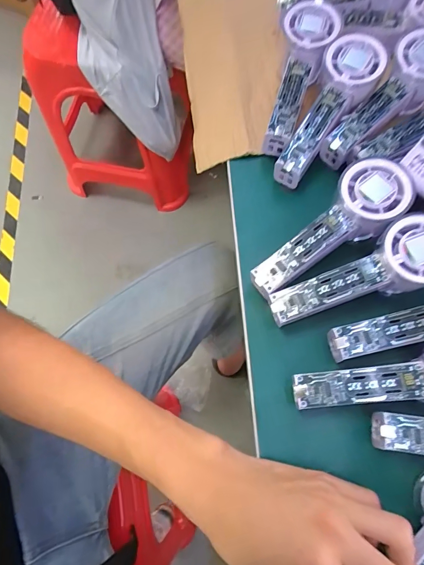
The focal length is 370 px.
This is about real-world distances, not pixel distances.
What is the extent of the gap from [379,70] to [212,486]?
37.7 cm

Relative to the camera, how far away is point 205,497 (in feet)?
0.79

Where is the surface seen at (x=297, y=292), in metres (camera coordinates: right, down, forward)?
(0.069, 0.008, 0.296)

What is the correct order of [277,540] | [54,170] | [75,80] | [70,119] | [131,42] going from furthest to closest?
[54,170] → [70,119] → [75,80] → [131,42] → [277,540]

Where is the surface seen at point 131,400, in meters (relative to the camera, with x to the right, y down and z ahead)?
(-0.063, 0.091, 0.285)

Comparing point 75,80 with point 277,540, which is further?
point 75,80

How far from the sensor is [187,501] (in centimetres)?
24.4

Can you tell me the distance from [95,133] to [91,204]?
0.35 meters

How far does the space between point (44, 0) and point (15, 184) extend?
0.66 meters

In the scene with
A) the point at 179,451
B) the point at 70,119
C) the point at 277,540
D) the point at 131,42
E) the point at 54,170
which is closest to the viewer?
the point at 277,540

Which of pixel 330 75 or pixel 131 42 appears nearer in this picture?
pixel 330 75

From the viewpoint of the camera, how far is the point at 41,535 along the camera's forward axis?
14.93 inches

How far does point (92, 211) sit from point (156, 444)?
1089 mm

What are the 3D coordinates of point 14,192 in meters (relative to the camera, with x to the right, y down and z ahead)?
(-0.718, -0.328, 1.337)

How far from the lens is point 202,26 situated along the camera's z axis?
75.9 centimetres

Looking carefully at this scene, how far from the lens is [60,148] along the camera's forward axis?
1.09 meters

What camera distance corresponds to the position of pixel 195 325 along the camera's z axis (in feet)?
1.75

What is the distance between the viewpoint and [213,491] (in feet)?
0.80

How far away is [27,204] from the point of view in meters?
1.28

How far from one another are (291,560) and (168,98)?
0.90m

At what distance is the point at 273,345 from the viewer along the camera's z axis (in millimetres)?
316

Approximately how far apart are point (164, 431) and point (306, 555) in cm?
11.6

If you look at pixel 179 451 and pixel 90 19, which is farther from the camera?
pixel 90 19
